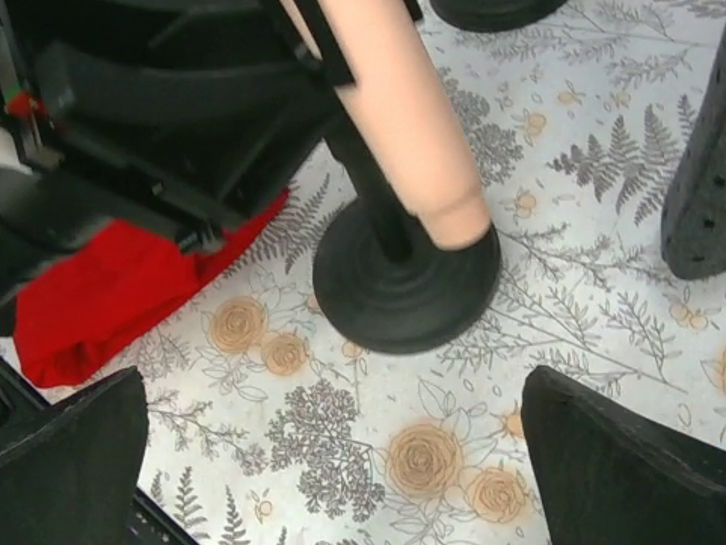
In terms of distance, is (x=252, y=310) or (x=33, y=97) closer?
(x=33, y=97)

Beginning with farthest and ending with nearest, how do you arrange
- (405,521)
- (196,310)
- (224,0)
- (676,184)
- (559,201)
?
(196,310)
(559,201)
(405,521)
(676,184)
(224,0)

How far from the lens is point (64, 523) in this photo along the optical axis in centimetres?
10.1

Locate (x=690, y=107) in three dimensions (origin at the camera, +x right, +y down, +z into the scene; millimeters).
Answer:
(192, -96, 394)

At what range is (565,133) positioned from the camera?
1.344 feet

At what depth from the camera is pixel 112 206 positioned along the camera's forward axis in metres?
0.214

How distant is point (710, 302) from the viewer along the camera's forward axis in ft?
1.111

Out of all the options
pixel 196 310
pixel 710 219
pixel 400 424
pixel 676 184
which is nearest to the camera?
pixel 710 219

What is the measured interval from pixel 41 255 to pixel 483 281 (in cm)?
22.6

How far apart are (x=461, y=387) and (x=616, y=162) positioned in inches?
6.41

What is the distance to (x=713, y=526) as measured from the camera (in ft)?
0.240

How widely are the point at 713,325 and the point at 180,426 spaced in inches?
11.82

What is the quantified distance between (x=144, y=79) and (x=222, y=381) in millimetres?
237

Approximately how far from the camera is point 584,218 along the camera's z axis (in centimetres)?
38.0

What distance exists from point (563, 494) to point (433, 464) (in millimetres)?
225

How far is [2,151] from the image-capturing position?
0.184m

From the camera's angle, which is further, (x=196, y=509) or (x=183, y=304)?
(x=183, y=304)

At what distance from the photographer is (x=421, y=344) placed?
1.192 ft

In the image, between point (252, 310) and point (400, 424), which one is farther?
point (252, 310)

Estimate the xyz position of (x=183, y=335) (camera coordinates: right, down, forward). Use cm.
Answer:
(-11.7, 4.1, 41.9)

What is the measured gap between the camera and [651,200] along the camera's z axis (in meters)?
0.374

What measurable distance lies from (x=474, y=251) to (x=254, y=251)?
0.150 meters

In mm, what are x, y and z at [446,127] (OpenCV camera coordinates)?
(27, -48, 220)
